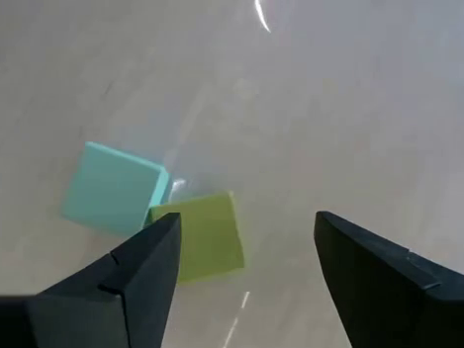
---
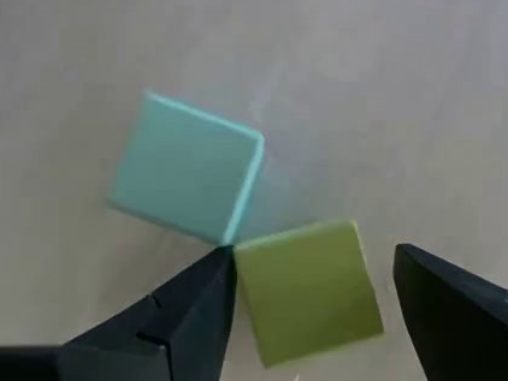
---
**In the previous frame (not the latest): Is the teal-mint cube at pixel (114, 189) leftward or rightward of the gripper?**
Left

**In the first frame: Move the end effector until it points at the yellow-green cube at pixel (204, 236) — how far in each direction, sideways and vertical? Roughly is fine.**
Left: 2 centimeters / down: 1 centimeter

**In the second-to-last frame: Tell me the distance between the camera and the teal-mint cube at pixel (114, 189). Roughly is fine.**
12 centimeters

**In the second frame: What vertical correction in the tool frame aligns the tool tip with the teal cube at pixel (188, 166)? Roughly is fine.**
Up: 3 centimeters

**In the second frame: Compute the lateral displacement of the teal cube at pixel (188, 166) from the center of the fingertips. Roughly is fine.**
Left: 4 centimeters

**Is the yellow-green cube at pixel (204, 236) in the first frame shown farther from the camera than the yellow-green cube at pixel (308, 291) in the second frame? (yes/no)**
Yes

